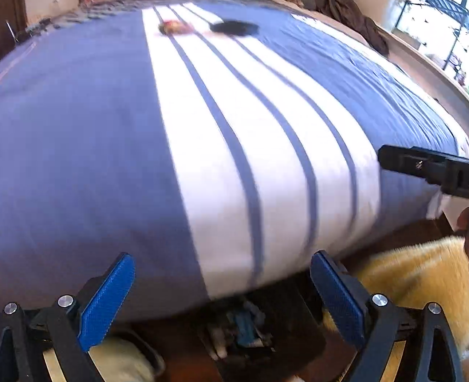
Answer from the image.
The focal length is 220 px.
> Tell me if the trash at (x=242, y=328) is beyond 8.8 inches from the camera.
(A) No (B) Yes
B
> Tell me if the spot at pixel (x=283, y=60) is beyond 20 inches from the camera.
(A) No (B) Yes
A
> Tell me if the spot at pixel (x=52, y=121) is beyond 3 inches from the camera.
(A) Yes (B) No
A
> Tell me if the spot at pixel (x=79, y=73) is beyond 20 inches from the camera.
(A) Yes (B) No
B
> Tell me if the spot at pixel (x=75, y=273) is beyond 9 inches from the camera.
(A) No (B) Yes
A
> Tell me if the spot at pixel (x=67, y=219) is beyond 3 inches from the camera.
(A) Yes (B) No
A
